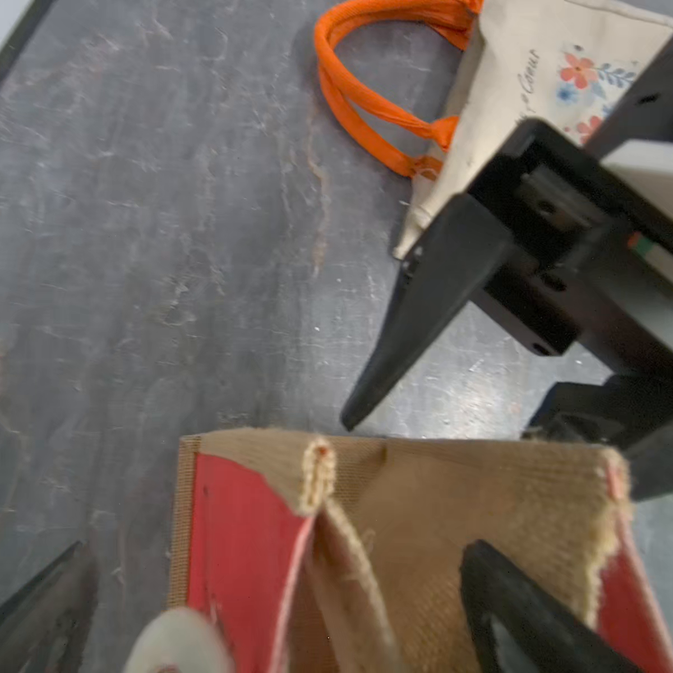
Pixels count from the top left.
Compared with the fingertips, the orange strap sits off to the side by 0.049m right.
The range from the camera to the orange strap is 0.367m.
